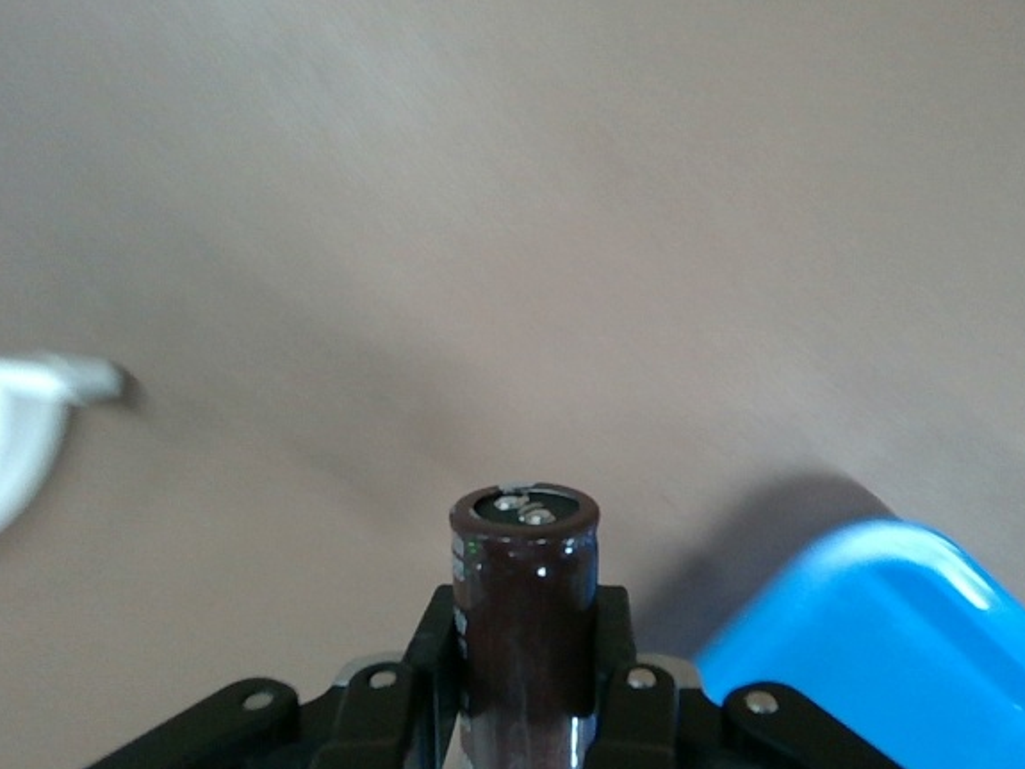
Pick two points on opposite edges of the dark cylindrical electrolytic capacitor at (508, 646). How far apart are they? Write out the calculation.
Real span ≈ 2.6 cm
Opposite edges: (460, 646), (592, 646)
Span in pixels = 592 - 460 = 132 px
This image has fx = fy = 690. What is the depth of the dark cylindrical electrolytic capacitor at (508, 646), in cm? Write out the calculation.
Depth = focal length · real span / span in pixels = 690 · 2.6 / 132 = 13.6 cm
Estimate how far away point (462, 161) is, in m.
0.223
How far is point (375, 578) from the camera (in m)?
0.242
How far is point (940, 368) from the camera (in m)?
0.239
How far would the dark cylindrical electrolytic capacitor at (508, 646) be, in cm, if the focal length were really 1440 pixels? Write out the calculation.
Depth = focal length · real span / span in pixels = 1440 · 2.6 / 132 = 28.4 cm
